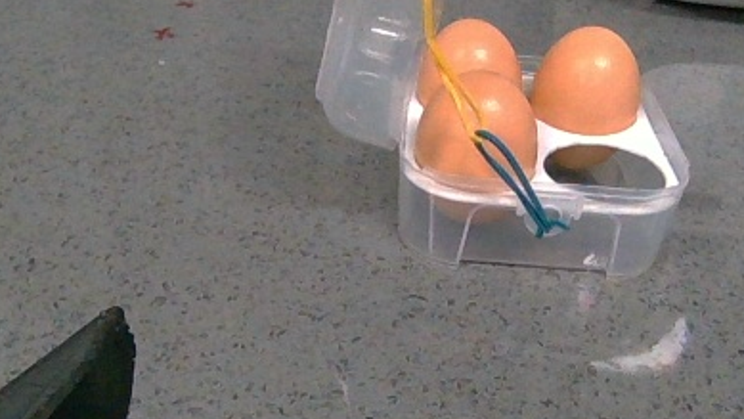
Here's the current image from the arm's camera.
Operator: How far away from the fingertips is the box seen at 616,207? (in inches)
Robot: approximately 6.3 inches
Operator: how far is the egg seen at 473,44 in front of gripper along the direction its pointing
(in inches)
Robot: approximately 7.7 inches
Operator: How much lateral travel brings the tool tip in line with the egg seen at 473,44? (in inches)
Robot: right 1.1 inches
